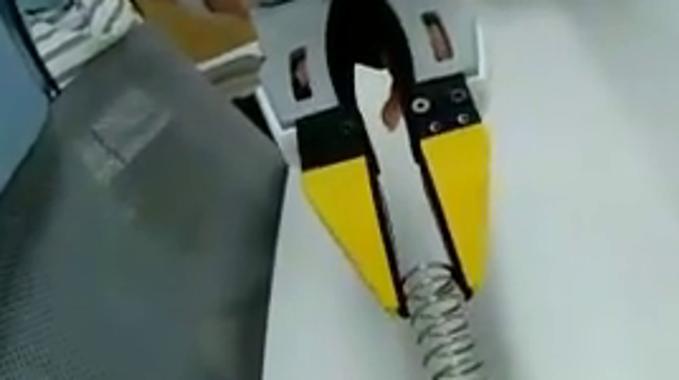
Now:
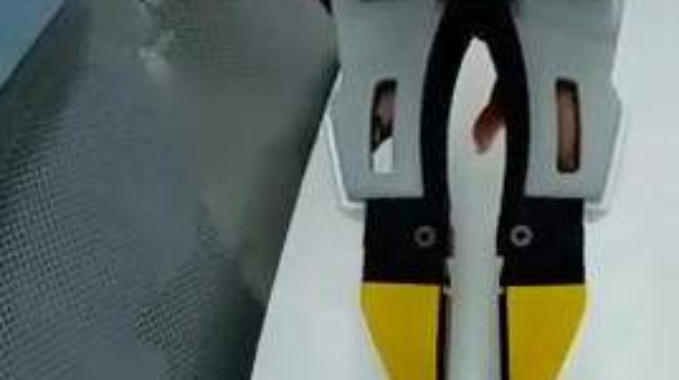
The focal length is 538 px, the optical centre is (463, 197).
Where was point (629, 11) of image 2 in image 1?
[528, 68]
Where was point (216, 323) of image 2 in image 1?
out of view
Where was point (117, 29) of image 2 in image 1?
[86, 157]
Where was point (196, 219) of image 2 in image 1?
[181, 320]
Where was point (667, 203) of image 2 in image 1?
[602, 203]
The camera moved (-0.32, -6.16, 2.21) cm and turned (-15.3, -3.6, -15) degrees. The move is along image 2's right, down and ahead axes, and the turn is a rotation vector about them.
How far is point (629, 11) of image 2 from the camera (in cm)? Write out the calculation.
In image 1: (528, 68)
Lens distortion: too large to triangulate
Depth ≈ 39.4 cm
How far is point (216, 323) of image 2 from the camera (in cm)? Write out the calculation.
In image 1: out of view, so can't triangulate
Depth ≈ 28.3 cm
